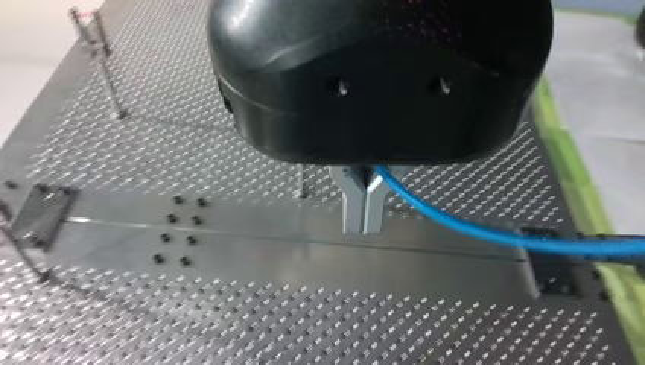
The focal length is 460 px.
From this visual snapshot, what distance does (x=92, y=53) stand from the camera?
1.966 feet

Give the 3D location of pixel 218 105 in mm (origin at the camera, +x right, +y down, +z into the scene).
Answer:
(-170, -137, 726)

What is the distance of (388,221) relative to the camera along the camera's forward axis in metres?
0.604

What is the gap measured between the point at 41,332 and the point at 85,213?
154mm

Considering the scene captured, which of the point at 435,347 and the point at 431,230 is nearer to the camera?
the point at 435,347

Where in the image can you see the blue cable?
(472, 230)

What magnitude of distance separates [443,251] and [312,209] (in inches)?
6.89

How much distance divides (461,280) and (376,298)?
0.109 metres

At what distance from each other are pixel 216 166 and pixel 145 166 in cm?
9.5

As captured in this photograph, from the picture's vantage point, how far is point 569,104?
31.72 inches

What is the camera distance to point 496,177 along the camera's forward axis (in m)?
0.673

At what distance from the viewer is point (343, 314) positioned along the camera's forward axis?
51.4 cm

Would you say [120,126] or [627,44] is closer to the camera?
[120,126]

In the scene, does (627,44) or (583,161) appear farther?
(627,44)

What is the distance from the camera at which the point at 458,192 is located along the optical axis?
0.647m

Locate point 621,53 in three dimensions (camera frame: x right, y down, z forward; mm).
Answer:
(595, -280, 935)

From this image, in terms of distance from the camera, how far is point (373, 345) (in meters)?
0.494

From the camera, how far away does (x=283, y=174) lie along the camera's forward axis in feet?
2.115
